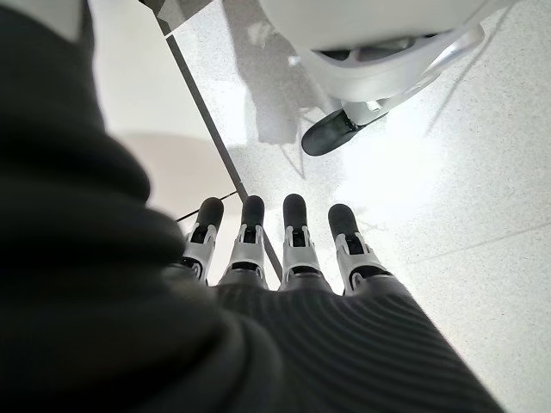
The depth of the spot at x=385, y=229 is 53.6 cm.
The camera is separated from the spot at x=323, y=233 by 57.2 cm.
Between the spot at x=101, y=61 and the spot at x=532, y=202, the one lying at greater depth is the spot at x=532, y=202.
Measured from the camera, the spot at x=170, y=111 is 42.8 cm away.
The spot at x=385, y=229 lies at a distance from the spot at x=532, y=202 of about 25.2 cm.
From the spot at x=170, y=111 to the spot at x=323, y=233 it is 39.5 cm.
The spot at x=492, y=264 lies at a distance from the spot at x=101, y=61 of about 75.1 cm.
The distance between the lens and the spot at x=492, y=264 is 49.2 cm.
